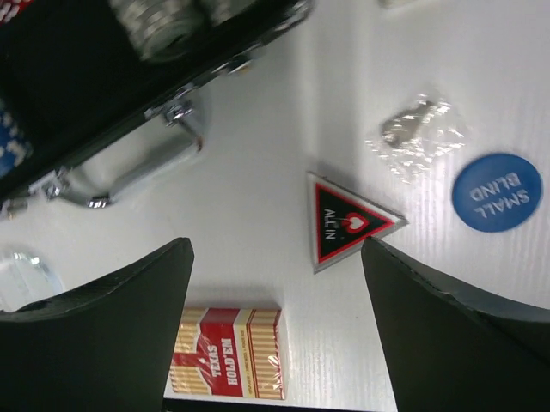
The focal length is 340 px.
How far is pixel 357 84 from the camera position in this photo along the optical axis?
0.200 metres

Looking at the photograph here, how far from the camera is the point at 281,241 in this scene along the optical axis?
0.236 m

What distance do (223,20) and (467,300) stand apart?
15.9 centimetres

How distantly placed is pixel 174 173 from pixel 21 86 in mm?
118

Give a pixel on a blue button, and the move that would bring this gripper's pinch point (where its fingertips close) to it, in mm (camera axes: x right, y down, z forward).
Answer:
(498, 193), offset (134, -26, 51)

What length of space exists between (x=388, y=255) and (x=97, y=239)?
231 millimetres

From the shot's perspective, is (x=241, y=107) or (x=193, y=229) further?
(x=193, y=229)

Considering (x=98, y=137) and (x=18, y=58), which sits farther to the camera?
(x=18, y=58)

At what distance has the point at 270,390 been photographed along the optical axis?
0.815ft

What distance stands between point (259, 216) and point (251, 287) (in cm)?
5.6

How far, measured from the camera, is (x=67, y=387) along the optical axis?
66mm

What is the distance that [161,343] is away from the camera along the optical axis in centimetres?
11.3

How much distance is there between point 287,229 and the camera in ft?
0.764

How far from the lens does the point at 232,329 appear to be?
239 mm

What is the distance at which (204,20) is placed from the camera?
176mm

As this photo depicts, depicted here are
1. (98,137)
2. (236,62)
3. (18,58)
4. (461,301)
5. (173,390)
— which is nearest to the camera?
(461,301)

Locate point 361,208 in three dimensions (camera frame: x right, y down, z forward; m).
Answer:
(0.053, 0.000, 0.214)

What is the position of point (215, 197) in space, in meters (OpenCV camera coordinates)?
(-0.044, -0.007, 0.235)
